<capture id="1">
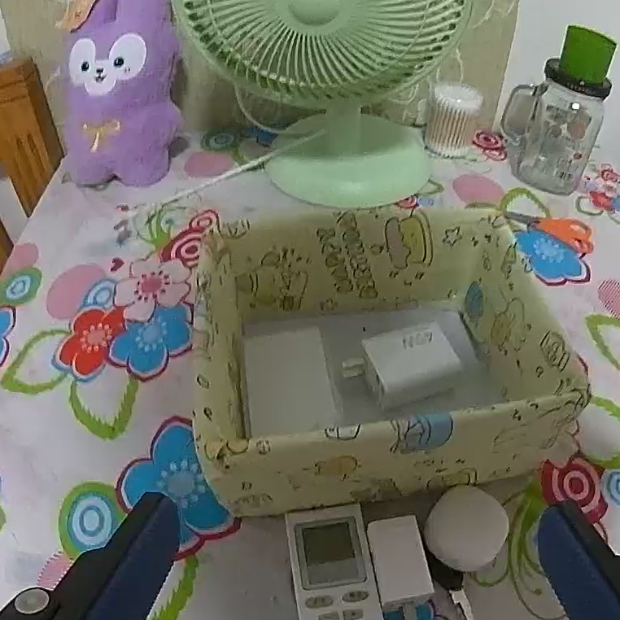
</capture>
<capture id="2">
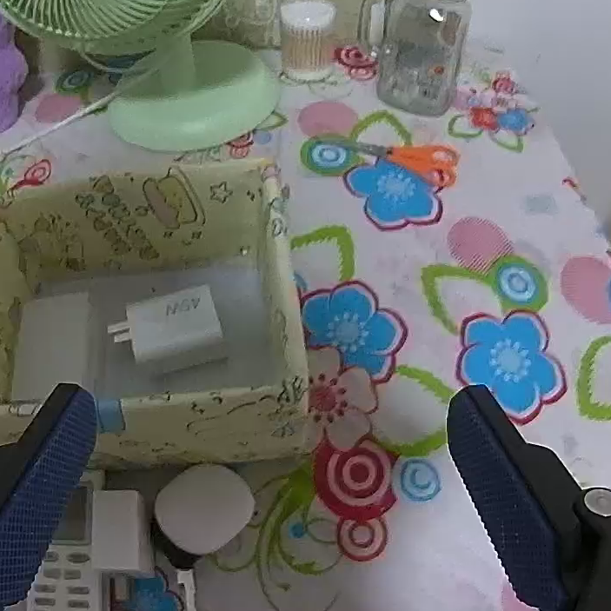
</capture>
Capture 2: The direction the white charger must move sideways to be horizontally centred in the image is right.
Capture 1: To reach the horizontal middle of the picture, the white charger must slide left.
